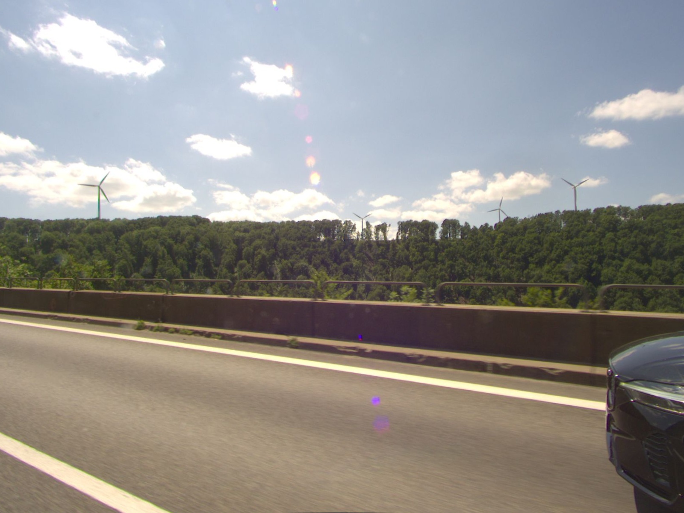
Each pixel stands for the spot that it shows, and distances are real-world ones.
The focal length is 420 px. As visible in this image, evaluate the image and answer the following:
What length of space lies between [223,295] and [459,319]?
624 cm

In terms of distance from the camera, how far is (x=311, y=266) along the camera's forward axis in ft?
52.4

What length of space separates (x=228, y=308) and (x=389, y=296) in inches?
314

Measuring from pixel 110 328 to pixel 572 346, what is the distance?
10.4 meters

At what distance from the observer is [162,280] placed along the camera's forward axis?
38.3 feet

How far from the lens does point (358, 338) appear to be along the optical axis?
319 inches

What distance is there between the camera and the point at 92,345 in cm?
851

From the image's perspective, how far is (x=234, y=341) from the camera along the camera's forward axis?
28.9ft

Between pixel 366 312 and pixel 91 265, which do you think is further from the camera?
pixel 91 265

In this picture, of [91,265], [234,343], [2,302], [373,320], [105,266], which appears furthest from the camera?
[91,265]

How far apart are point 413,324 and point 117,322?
8.31 m

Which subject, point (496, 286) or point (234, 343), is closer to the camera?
point (496, 286)

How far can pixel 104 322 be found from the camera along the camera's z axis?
11654 millimetres

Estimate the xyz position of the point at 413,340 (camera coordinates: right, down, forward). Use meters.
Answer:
(1.29, 1.44, 7.50)

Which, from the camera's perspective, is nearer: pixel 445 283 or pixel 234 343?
pixel 445 283

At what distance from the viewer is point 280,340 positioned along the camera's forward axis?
8.30 meters

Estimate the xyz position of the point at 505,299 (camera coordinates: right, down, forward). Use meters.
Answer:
(5.55, 1.39, 14.25)

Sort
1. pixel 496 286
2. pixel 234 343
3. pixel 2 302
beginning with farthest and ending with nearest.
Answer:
pixel 2 302, pixel 234 343, pixel 496 286

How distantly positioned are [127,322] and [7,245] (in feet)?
80.5

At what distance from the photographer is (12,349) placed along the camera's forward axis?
7992 millimetres

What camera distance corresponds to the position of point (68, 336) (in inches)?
386

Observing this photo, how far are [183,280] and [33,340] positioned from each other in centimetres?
348

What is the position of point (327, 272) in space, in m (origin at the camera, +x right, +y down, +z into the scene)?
(-0.58, 0.62, 16.64)
